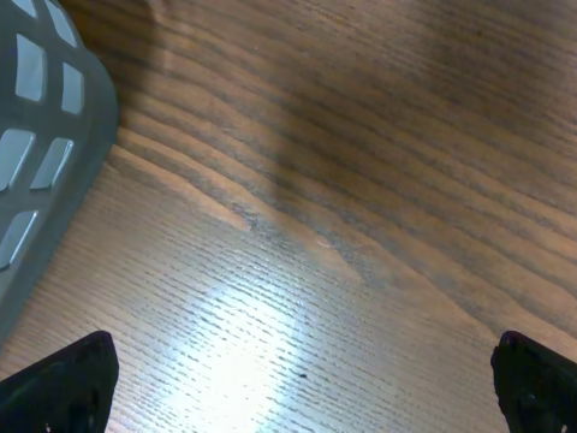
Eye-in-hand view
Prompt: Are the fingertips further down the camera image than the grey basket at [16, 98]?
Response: Yes

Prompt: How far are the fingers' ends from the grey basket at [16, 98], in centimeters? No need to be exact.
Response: Approximately 12 centimeters

